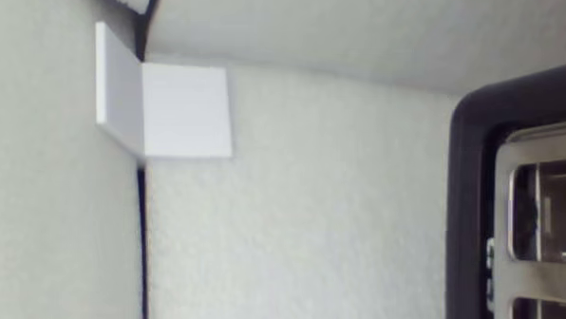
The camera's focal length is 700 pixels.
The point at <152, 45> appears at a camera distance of 53.8 cm.
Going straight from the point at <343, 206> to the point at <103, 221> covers 16.7 cm.
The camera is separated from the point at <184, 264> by 45.0 cm.
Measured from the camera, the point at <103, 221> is 44.0 cm away.
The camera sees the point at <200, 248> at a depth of 45.8 cm.
